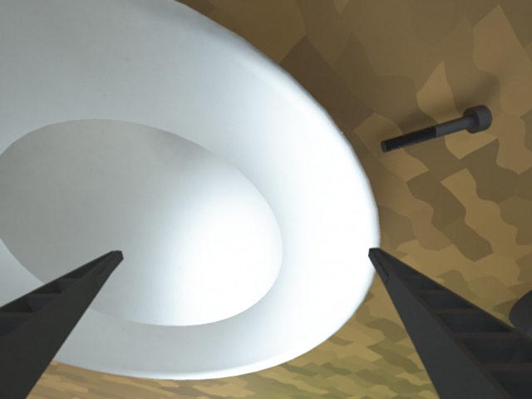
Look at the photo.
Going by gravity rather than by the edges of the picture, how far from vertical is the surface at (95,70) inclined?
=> 67°
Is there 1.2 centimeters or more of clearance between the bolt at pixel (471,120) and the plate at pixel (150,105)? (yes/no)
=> Yes
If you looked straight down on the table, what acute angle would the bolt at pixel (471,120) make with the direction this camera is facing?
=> 71°
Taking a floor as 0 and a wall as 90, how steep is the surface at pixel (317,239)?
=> 23°
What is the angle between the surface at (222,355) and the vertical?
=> 67°
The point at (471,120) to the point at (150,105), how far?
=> 13.7 centimeters
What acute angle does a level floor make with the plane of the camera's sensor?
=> 36°
